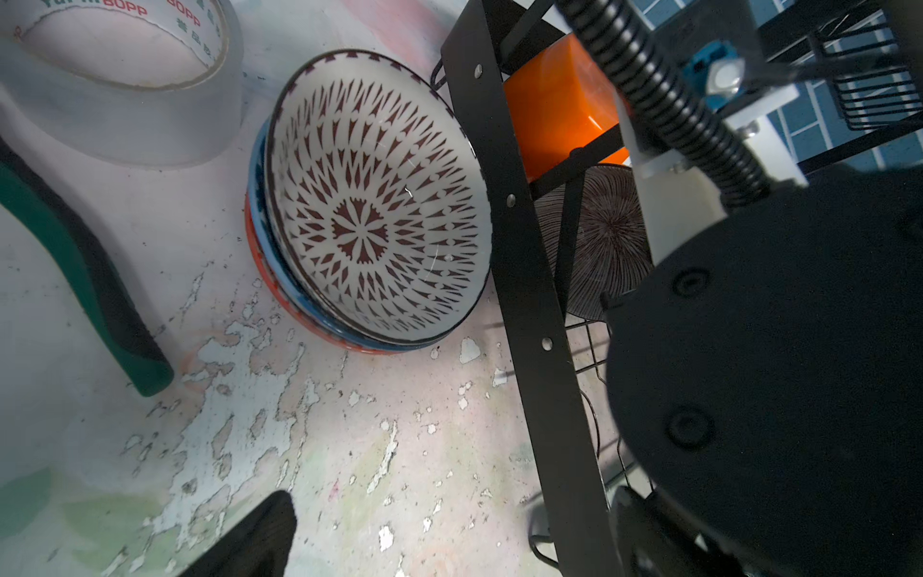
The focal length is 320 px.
How much left-right adjustment before the fingers are lined up with the green-and-black curved strip, in cm? Answer: Left 14.5 cm
How much left-right adjustment before the fingers are lined up with the rack post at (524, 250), in cm? Answer: Right 5.4 cm
Tell me how far into the scene the green-and-black curved strip sits, measured from the camera. (Unit: cm) Answer: 13.2 cm
vertical distance from gripper axis to the rack post (gripper frame), in cm? Answer: Up 2.5 cm
